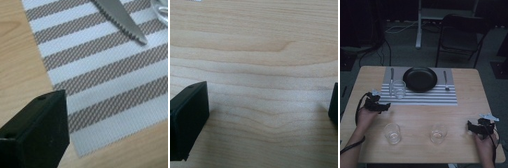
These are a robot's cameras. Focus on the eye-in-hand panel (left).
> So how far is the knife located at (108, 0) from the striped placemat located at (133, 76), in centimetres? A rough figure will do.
7 cm
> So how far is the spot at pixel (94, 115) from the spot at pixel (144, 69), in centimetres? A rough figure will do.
4 cm
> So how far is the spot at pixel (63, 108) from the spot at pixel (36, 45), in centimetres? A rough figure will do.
9 cm
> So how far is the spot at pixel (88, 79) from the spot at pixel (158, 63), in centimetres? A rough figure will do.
5 cm
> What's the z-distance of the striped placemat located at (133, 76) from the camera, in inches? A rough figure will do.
6 in
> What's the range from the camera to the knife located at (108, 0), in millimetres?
178 mm
